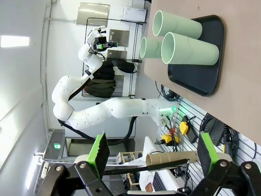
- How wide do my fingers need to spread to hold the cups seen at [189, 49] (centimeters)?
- approx. 7.5 centimeters
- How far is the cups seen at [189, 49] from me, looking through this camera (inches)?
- approx. 16.7 inches
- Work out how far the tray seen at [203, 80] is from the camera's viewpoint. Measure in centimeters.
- approx. 54.3 centimeters
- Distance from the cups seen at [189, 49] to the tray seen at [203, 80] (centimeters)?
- approx. 16.0 centimeters
